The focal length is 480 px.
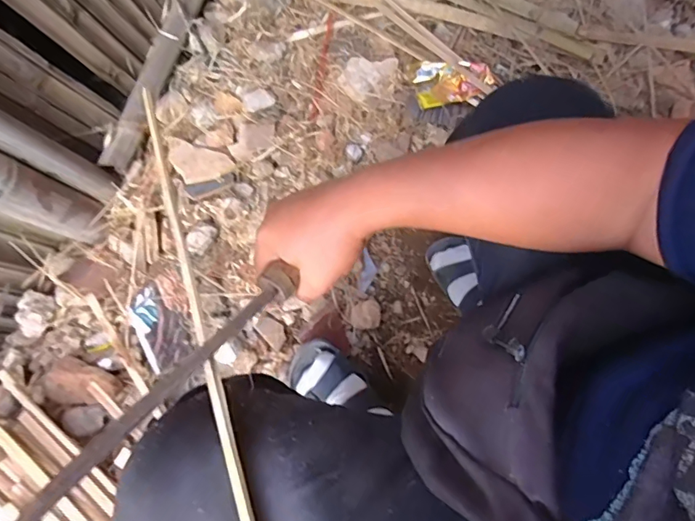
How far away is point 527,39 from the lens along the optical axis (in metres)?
0.831

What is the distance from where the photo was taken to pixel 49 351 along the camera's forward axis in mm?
819

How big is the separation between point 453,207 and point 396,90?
0.584 metres

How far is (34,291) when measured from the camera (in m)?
0.851

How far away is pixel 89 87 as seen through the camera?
820 millimetres

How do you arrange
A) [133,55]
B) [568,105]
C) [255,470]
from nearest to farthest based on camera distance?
1. [255,470]
2. [568,105]
3. [133,55]

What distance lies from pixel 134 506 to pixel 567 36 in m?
0.918

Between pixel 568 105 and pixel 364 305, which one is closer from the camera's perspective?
pixel 568 105

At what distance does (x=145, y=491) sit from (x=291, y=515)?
10.8 cm

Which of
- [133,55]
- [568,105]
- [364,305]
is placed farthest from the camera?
[133,55]

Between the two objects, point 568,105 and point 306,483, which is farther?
point 568,105

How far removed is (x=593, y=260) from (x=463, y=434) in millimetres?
169

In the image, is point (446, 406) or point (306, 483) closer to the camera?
point (446, 406)

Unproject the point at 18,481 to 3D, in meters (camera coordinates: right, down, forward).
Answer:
(-0.446, 0.300, 0.719)

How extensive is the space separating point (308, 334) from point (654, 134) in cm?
57.8

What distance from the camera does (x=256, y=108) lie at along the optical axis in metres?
0.868

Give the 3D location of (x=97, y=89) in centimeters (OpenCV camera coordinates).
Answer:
(-42.4, -29.5, 83.9)

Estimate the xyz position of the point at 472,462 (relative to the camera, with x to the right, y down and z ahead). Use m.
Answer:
(0.076, 0.120, 0.287)

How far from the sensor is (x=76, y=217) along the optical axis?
81.9 cm

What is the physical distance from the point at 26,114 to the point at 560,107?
0.759m

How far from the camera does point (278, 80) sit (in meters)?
0.884

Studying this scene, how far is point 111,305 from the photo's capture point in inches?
32.43

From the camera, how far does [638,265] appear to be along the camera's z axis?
33.8 cm
